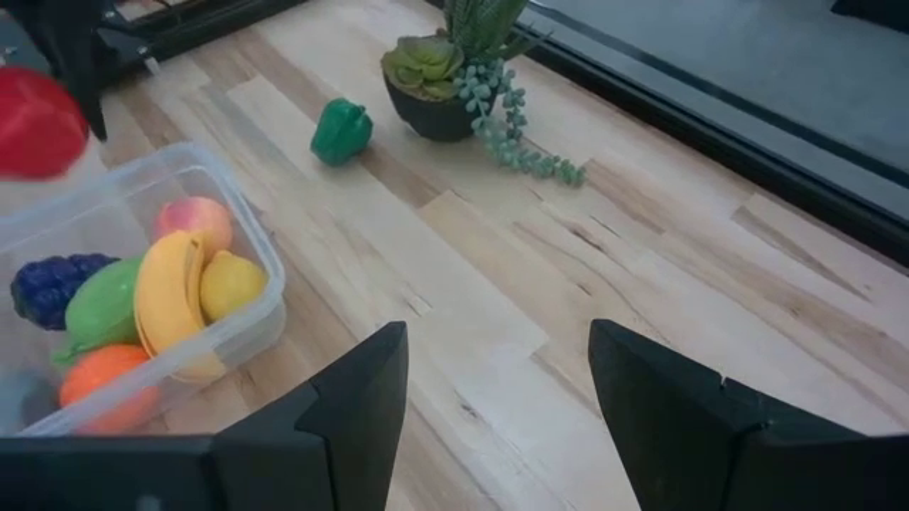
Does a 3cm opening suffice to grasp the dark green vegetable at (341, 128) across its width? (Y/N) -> N
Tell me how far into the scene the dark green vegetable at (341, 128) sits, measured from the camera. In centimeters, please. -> 38.2
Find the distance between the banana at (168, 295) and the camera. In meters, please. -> 0.270
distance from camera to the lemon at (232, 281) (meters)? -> 0.292
